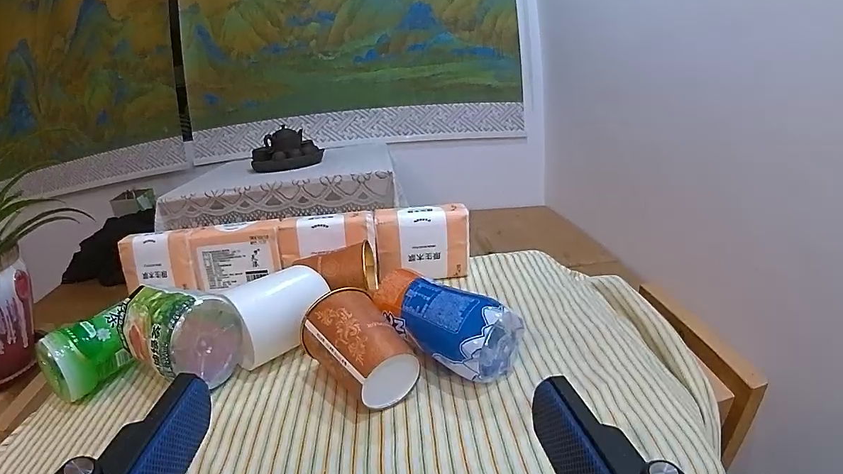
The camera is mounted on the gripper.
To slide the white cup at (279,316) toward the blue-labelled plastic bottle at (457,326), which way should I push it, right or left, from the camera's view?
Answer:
right
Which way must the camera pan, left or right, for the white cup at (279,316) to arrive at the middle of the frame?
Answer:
left
